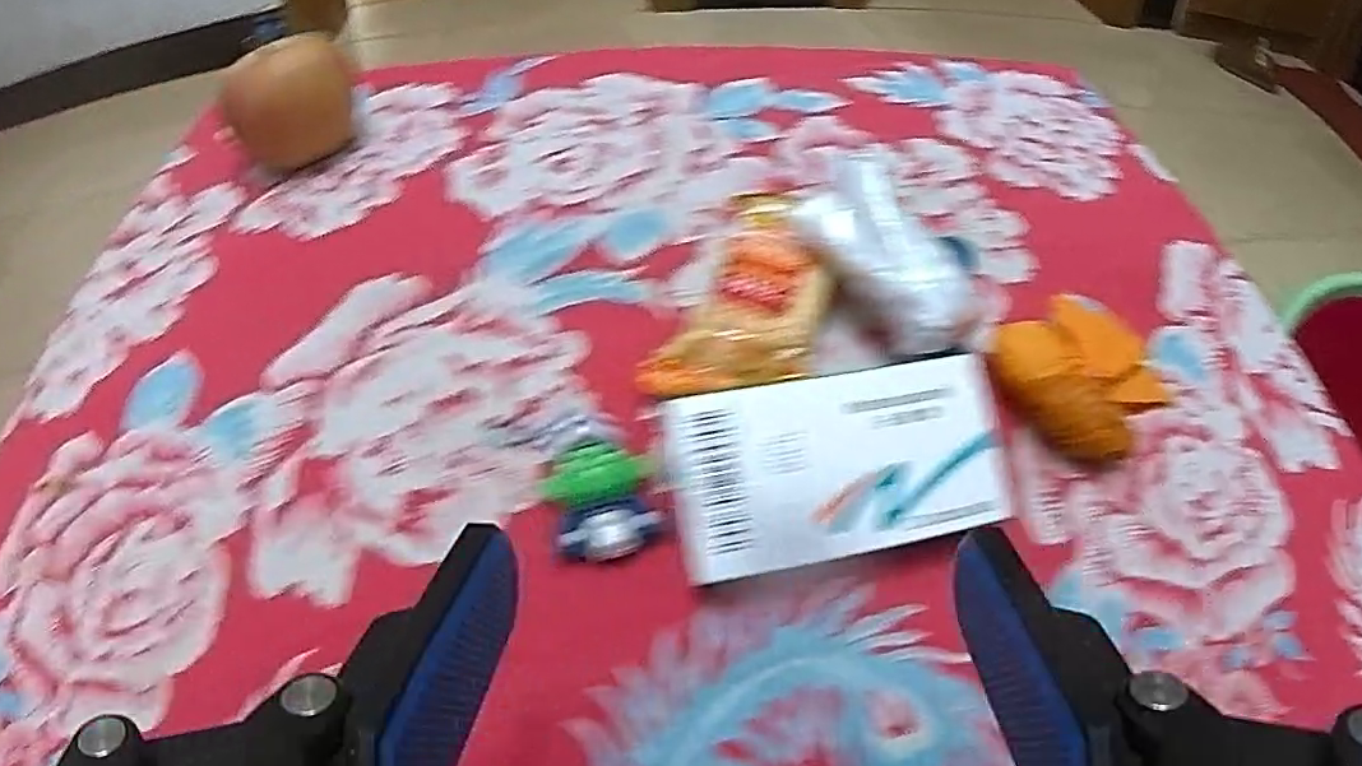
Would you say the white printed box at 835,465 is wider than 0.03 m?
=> yep
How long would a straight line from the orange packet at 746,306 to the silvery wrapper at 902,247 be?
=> 0.054 m
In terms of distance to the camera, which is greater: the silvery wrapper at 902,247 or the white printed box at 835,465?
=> the silvery wrapper
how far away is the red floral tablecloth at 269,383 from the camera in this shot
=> 0.242 m
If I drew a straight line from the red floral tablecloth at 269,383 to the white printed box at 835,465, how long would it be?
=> 0.197 m
